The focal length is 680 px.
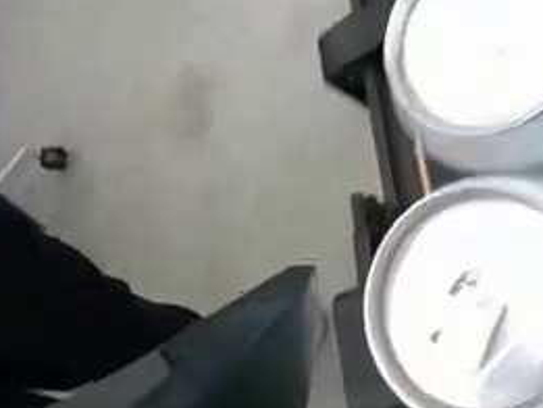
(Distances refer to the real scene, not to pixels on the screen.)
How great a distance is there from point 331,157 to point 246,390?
4.429ft

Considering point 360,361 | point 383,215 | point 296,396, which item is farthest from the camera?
point 383,215

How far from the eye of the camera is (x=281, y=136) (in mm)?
1509

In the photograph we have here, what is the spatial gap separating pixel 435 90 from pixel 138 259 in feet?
5.161

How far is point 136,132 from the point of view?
5.945 ft

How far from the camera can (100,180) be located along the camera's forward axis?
1849mm

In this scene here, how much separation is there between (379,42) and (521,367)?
0.721 feet

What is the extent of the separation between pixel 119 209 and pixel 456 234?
1.672 m

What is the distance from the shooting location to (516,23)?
0.505ft

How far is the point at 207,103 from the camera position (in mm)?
1681

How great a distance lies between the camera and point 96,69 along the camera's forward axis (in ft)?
6.512

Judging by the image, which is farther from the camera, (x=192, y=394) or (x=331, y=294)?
(x=331, y=294)

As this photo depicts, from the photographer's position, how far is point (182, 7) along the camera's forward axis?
1829 millimetres

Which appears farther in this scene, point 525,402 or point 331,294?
point 331,294

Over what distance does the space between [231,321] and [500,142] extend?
0.323 feet

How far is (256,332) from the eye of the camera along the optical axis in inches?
3.18

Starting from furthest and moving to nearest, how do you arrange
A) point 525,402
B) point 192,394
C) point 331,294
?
point 331,294 > point 525,402 > point 192,394

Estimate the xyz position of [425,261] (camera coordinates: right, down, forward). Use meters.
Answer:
(0.037, 0.014, 0.157)

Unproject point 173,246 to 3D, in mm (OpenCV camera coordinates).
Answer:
(-213, 96, 1632)

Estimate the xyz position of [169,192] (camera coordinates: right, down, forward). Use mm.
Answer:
(-231, -29, 1682)

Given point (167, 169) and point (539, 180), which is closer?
point (539, 180)

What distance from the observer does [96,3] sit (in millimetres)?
2069

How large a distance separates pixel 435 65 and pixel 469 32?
12 millimetres
